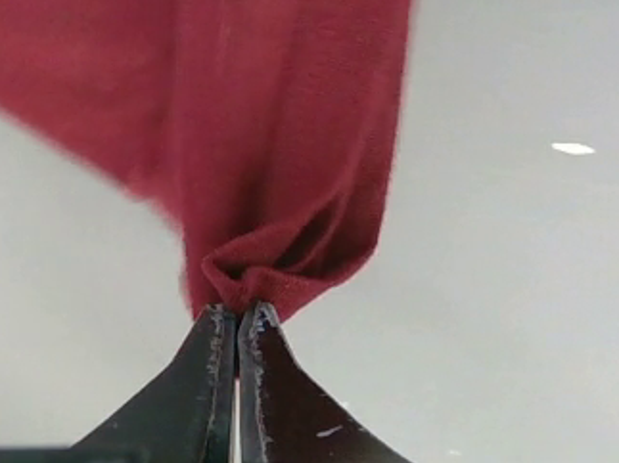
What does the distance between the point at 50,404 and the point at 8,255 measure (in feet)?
0.25

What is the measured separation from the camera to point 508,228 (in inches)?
11.76

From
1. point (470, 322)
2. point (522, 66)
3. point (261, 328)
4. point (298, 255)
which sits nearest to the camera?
point (261, 328)

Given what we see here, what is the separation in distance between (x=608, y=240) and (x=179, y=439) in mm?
249

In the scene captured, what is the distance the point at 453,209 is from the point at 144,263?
0.437ft

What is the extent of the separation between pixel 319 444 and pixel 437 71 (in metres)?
0.23

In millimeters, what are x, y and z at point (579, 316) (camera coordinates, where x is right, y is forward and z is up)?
(105, 304, -33)

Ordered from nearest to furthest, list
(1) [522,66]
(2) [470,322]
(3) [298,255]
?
1. (3) [298,255]
2. (1) [522,66]
3. (2) [470,322]

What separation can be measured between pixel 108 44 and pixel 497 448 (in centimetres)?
23.3

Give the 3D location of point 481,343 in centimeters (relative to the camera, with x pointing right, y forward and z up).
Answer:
(6.9, 31.3, -4.6)

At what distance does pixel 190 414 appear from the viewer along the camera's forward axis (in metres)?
0.09

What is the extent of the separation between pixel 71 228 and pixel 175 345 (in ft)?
0.23

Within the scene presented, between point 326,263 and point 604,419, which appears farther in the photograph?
point 604,419

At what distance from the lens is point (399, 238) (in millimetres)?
306

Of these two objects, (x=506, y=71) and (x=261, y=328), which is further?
(x=506, y=71)

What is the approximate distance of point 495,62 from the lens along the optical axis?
0.28 metres

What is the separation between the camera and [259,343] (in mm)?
119

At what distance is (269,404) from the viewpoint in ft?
0.30

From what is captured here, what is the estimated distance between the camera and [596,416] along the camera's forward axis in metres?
0.31

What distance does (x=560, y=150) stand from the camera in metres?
0.29

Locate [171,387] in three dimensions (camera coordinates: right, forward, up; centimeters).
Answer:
(-1.8, 9.8, -2.1)

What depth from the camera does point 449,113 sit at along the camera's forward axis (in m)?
0.29
